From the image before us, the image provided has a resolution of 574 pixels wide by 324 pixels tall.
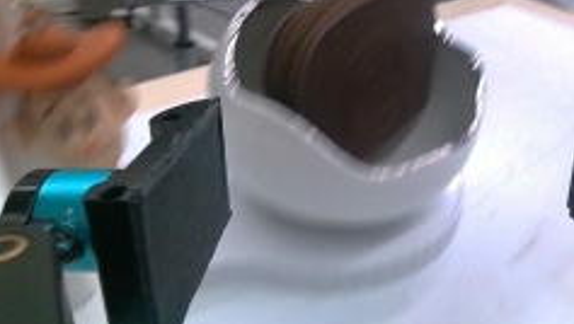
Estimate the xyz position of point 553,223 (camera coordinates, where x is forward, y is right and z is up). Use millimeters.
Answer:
(295, 157, -37)

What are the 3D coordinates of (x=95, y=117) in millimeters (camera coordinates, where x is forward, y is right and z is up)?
(163, -56, 14)

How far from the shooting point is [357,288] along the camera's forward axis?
257 millimetres

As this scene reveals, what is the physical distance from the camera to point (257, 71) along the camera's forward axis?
0.25m

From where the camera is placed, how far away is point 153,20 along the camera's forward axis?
6.893ft

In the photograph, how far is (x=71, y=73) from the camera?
0.15 m

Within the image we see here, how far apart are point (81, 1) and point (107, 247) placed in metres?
2.40

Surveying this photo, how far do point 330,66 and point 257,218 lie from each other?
0.305 ft

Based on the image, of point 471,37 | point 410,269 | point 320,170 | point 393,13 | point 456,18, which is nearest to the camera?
point 320,170

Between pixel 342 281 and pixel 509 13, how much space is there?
18.58 inches

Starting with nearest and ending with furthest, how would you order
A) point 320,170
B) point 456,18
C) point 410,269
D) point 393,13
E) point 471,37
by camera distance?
point 320,170
point 393,13
point 410,269
point 471,37
point 456,18

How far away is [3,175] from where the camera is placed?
0.631ft

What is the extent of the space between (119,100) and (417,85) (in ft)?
0.53

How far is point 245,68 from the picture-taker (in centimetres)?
24.9

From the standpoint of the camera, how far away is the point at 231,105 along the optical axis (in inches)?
8.93

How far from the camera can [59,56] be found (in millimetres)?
154

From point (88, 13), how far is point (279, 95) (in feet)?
7.07

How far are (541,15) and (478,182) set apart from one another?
37.1 centimetres

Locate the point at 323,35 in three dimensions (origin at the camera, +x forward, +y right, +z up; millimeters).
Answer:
(221, 16, 54)

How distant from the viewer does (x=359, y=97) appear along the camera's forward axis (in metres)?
0.25

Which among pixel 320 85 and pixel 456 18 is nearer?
pixel 320 85

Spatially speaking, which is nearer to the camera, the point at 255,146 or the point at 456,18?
the point at 255,146

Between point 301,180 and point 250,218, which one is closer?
point 301,180
